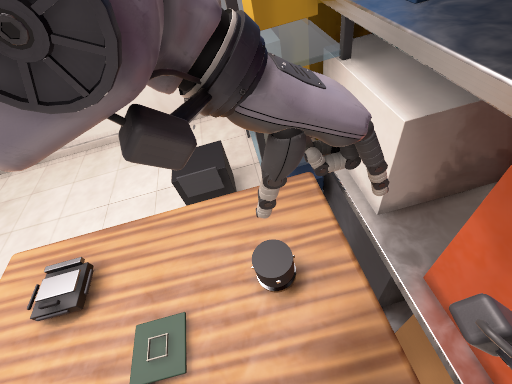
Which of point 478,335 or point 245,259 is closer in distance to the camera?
point 478,335

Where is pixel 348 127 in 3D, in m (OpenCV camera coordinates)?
(0.064, -0.045, 0.176)

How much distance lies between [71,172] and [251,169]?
1756 millimetres

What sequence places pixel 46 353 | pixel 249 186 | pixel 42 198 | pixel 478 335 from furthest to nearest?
pixel 42 198 > pixel 249 186 > pixel 46 353 > pixel 478 335

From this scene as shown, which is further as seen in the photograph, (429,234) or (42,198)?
(42,198)

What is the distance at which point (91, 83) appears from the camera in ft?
0.24

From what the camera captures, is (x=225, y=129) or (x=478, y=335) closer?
(x=478, y=335)

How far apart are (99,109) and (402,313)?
43.65 inches

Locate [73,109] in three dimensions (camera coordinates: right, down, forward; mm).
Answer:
(-54, -24, 75)

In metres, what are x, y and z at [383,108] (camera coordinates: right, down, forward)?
(0.260, -0.170, 0.519)

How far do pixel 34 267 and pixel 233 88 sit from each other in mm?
782

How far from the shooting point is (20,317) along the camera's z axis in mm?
560

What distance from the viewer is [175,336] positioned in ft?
1.53

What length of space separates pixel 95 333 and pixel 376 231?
673mm

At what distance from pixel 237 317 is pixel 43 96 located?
0.48 meters

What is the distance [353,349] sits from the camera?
411mm

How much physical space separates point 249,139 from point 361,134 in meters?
2.08

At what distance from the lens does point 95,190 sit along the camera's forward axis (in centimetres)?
215.5

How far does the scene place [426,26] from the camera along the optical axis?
0.34 m

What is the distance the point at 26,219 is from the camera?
6.822ft

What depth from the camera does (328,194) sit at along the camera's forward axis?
3.633ft

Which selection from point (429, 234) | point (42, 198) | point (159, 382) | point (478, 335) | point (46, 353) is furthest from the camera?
point (42, 198)

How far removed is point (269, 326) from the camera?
1.495ft
